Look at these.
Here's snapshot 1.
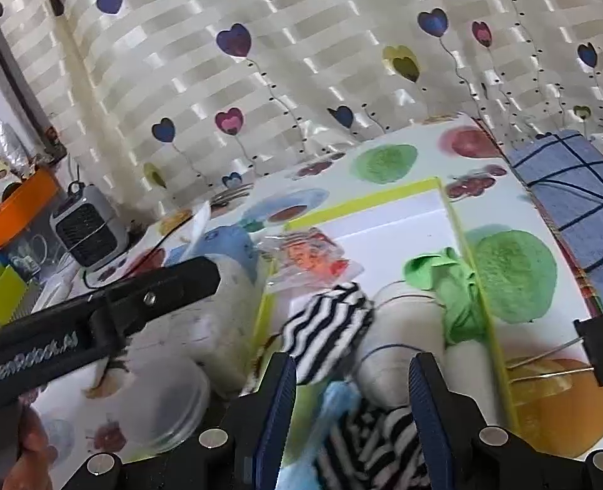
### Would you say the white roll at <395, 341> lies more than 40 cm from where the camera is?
no

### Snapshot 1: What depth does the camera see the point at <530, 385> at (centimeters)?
17.7 cm

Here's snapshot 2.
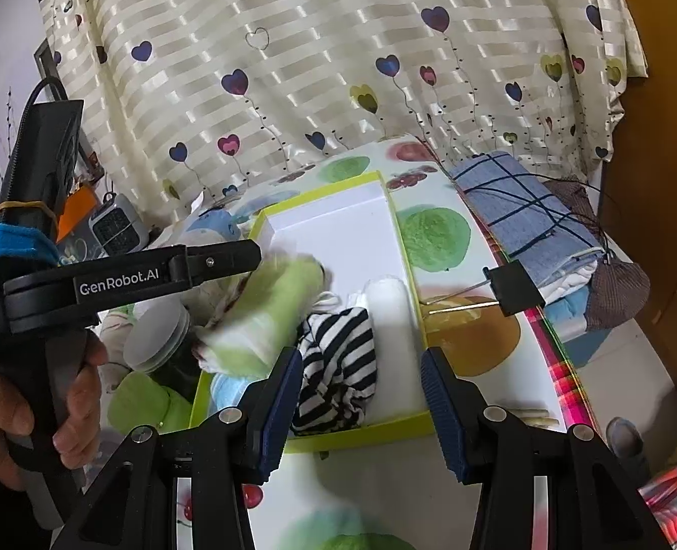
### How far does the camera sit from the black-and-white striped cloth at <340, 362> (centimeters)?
15.7 cm

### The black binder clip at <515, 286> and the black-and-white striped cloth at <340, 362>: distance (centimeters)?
13.8 cm

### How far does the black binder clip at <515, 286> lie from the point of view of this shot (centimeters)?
19.8 cm

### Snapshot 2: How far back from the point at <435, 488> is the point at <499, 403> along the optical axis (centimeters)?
2.1 cm

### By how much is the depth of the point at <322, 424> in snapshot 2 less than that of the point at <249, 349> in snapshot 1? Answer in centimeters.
12.5 cm

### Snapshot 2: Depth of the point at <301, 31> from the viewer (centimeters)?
48.0 cm

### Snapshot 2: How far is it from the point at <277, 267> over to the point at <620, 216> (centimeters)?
95.4 cm

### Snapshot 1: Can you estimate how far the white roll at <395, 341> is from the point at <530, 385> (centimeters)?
9.0 cm

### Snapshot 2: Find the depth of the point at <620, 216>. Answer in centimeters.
61.2 cm

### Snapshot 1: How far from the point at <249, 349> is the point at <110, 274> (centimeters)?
42.0 cm

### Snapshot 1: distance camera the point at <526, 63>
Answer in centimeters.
54.0 cm

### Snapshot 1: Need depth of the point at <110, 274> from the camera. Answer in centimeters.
57.9 cm

